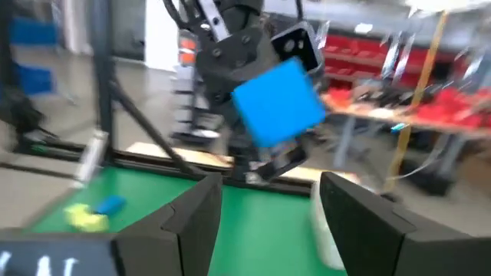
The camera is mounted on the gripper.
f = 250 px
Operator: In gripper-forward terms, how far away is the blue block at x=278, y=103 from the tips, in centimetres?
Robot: 0.8 cm
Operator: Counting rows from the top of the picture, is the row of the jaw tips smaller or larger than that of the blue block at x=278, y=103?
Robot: larger
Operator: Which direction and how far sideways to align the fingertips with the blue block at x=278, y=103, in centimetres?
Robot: 0.3 cm right
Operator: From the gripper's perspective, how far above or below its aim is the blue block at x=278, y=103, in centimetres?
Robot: 3.3 cm up
